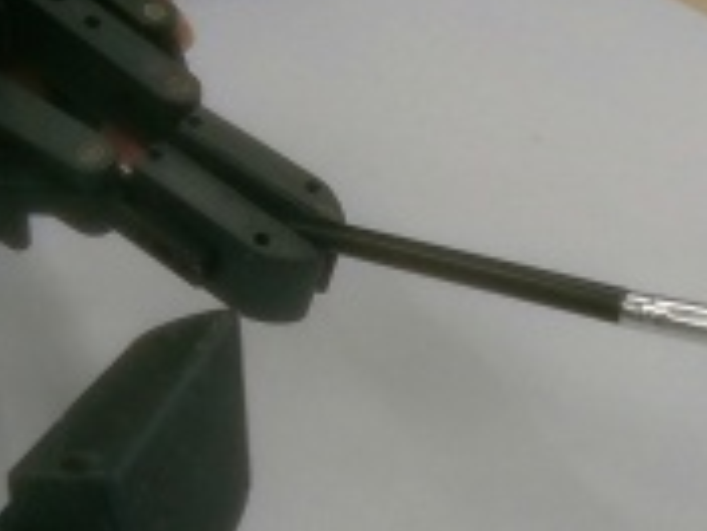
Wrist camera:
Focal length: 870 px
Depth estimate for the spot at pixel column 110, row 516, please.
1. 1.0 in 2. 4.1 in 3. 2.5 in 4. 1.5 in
3
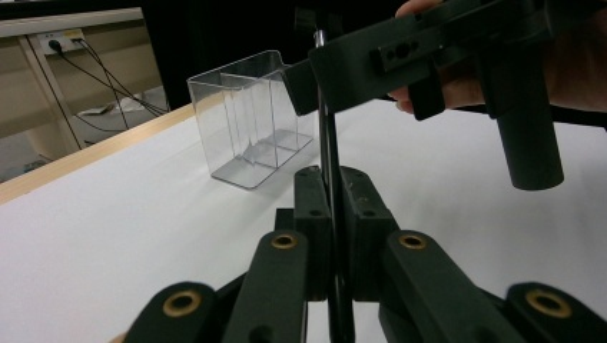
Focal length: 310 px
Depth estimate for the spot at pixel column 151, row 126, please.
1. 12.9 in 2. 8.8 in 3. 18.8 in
3
